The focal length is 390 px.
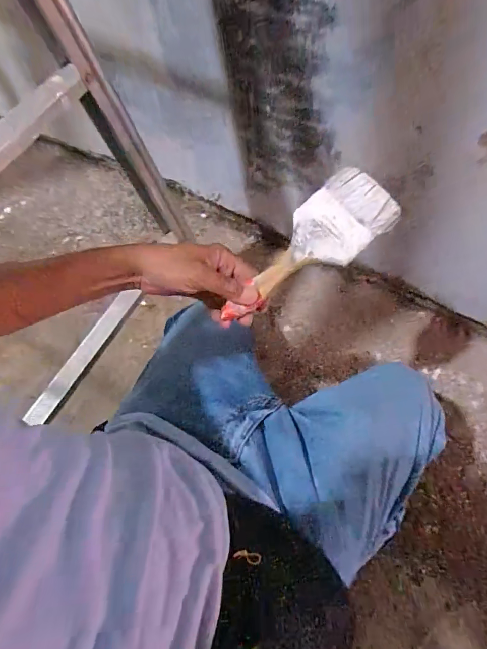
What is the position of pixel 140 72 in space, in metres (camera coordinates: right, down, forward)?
(-0.188, -0.458, 0.702)

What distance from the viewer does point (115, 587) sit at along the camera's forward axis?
22.8 centimetres

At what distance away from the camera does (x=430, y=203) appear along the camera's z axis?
2.105 ft

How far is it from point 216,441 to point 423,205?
20.29 inches

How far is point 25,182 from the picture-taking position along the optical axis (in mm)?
1039

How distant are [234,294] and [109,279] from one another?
0.407 ft

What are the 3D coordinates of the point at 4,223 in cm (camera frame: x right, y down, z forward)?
(-62.7, -26.6, 101.5)

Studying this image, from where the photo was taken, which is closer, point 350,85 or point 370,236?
point 370,236

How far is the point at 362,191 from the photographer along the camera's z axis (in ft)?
1.276

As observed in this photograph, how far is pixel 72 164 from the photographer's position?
1.050m

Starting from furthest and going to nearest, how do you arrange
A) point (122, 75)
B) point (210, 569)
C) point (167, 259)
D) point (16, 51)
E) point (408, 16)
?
point (16, 51)
point (122, 75)
point (408, 16)
point (167, 259)
point (210, 569)

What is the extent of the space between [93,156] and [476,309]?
1.019m

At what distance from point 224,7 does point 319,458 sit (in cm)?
60.5

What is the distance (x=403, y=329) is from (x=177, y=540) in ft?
2.292

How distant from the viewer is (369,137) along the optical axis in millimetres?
634

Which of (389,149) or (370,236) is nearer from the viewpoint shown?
(370,236)

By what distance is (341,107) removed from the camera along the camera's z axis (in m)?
0.602

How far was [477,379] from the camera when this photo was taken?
818 millimetres

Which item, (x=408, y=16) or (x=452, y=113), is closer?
(x=408, y=16)

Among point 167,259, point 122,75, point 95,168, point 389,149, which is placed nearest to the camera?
point 167,259

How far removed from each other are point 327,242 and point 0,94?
1062 mm

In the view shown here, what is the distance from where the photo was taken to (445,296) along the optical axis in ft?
2.688

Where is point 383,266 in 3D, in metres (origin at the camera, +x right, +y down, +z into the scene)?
(0.295, -0.121, 0.811)
